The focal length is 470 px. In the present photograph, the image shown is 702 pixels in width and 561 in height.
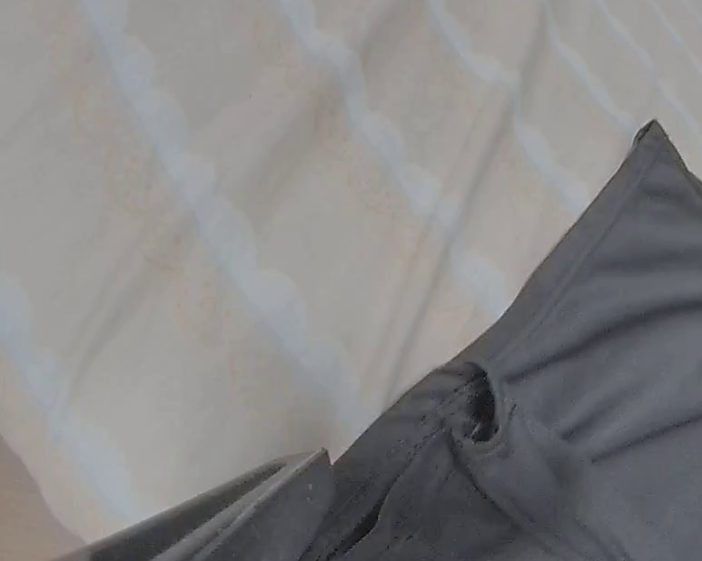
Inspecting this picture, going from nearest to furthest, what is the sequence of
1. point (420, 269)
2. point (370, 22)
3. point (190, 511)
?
point (190, 511), point (420, 269), point (370, 22)

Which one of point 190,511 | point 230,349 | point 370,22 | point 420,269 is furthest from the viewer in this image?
point 370,22

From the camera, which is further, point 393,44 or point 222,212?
point 393,44

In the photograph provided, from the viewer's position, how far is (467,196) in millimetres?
200

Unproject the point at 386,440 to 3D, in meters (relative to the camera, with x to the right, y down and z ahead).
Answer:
(0.010, 0.053, 0.159)

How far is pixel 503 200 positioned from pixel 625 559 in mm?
167

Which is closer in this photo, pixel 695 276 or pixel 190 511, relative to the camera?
pixel 190 511

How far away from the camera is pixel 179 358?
0.158 m

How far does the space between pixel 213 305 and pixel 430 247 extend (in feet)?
0.273

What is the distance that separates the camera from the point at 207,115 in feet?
0.593

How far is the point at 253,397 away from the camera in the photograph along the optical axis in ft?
0.526

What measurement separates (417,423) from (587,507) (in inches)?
3.01

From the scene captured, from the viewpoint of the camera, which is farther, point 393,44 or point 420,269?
point 393,44

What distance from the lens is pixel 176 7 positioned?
18.9 cm

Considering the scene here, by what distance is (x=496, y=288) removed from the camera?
19.2 centimetres

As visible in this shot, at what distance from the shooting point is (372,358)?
0.173m

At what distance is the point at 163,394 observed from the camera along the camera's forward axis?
154 millimetres

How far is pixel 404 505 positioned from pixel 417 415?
0.100 feet

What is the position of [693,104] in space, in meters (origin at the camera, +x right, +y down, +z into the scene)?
(0.252, -0.135, 0.277)

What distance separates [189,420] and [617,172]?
0.232 metres

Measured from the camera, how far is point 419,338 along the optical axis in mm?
178

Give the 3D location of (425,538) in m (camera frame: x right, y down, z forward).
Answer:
(0.020, 0.088, 0.153)
